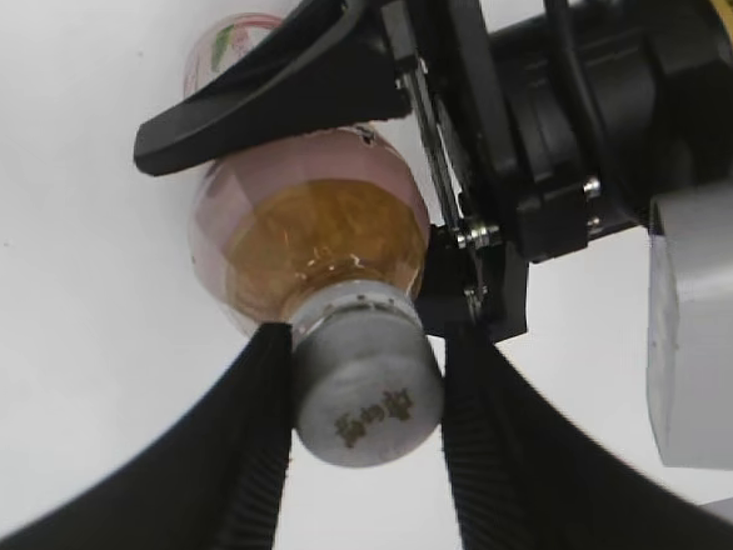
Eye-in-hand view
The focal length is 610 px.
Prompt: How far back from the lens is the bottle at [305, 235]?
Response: 13.7 centimetres

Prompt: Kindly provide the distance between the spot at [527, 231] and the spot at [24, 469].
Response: 33.9 centimetres

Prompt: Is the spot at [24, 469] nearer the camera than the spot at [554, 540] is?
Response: no

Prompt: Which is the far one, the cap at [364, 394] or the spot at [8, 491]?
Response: the spot at [8, 491]

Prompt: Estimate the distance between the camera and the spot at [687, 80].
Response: 13.9 centimetres

